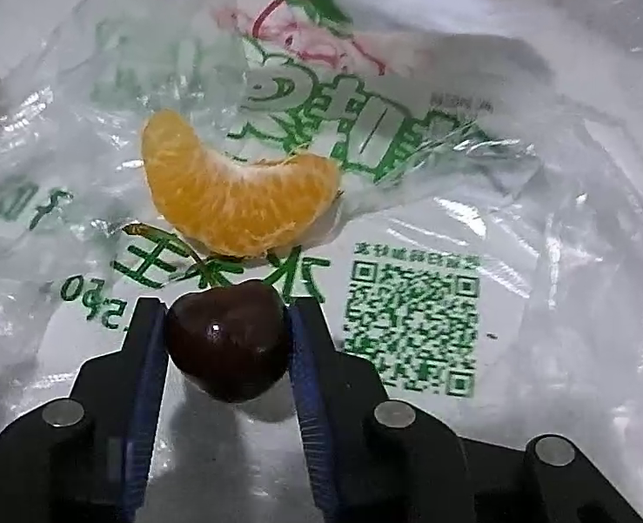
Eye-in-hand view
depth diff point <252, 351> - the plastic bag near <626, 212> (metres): -0.039
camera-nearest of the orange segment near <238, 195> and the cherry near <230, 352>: cherry
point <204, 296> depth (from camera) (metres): 0.118
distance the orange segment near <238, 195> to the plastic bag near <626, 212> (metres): 0.122
